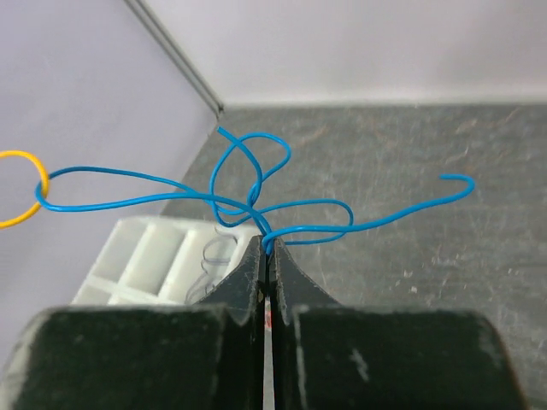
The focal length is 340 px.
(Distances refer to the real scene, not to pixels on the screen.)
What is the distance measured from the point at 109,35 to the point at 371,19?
559 millimetres

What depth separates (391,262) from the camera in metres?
0.495

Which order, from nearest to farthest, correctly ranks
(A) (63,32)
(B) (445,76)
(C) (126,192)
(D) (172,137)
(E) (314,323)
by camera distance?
(E) (314,323)
(B) (445,76)
(A) (63,32)
(C) (126,192)
(D) (172,137)

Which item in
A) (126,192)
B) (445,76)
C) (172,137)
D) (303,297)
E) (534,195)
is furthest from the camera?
(172,137)

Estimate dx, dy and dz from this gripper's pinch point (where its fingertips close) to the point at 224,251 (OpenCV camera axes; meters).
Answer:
(-0.090, 0.071, 0.502)

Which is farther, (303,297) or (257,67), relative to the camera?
(257,67)

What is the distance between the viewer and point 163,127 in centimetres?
87.8

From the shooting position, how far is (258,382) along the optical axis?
0.064 metres

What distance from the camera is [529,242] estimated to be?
426mm

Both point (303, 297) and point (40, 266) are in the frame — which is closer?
point (303, 297)

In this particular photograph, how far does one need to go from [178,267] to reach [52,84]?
0.455 metres

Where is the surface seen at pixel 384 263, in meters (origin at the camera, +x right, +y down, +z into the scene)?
(0.168, 0.087, 0.500)

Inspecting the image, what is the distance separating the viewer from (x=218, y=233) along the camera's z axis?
0.640 meters

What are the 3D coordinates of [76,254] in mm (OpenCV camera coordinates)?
(-443, 110, 751)

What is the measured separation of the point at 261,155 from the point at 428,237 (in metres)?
0.405

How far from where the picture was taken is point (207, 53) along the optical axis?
817 mm

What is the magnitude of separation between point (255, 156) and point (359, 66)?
0.951ft

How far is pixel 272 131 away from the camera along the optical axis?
78.9 cm

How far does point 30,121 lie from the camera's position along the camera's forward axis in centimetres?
64.4

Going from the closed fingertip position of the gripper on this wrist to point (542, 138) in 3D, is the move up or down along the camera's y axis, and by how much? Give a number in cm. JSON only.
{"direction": "up", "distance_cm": 11.7}

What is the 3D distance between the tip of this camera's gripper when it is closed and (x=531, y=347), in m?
0.395

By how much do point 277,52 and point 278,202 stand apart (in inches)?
12.91

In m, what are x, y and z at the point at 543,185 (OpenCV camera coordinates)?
(0.373, -0.027, 0.454)

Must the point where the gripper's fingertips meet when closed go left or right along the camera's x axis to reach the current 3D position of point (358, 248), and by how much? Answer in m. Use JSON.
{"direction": "right", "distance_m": 0.140}

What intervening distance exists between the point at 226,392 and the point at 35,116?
2.588 feet

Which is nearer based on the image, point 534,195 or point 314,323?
point 314,323

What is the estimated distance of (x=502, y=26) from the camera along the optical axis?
484 mm
